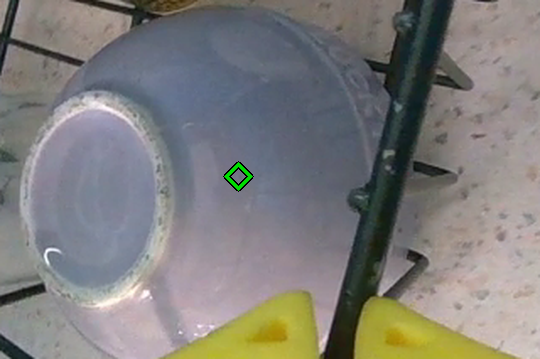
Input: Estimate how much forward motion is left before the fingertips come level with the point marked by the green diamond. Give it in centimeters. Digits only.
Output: 5.8
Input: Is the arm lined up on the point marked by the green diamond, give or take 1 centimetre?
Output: No.
